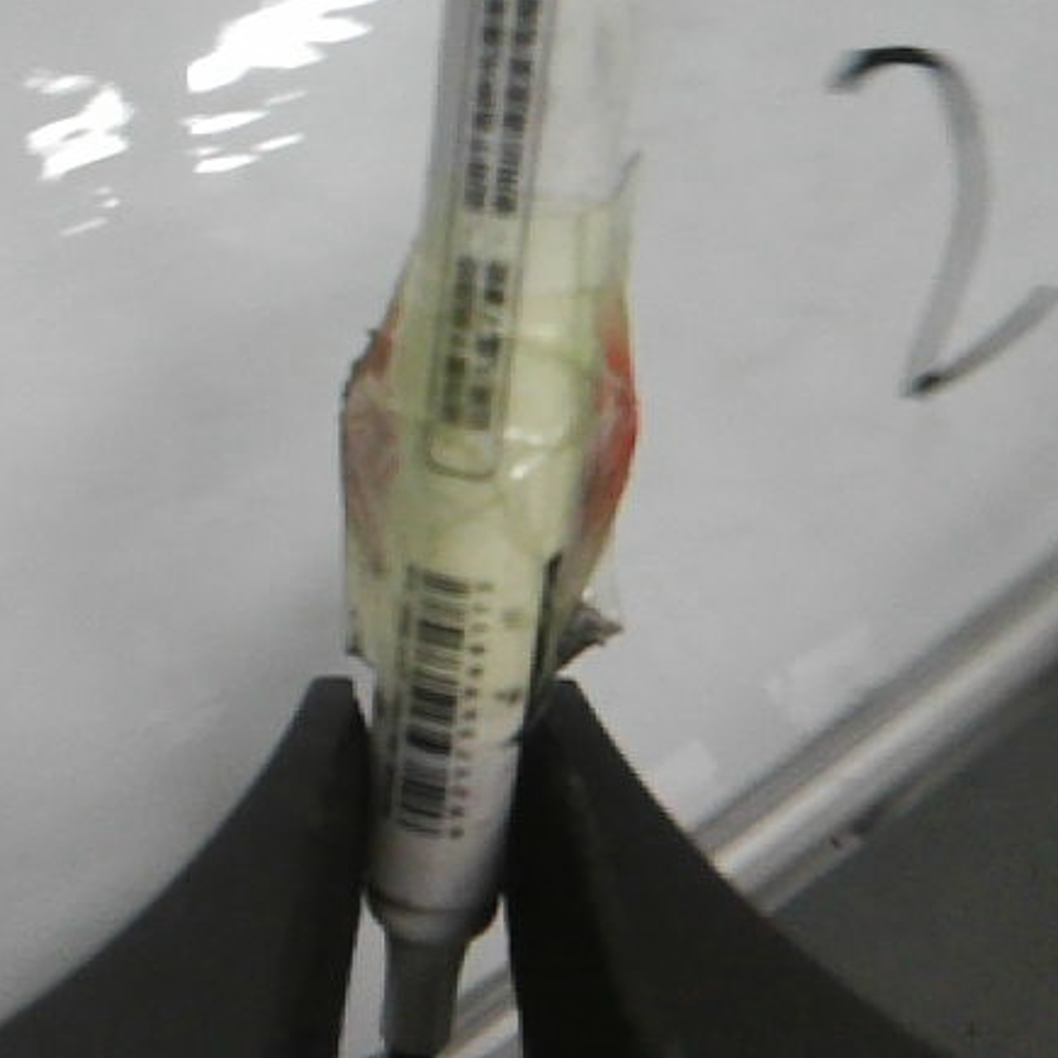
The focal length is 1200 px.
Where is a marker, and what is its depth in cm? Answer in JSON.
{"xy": [490, 390], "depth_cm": 9.2}
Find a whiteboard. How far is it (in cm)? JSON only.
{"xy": [47, 176], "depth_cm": 16.5}
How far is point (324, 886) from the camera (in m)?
0.080
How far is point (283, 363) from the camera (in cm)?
18.3
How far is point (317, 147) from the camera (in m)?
0.178
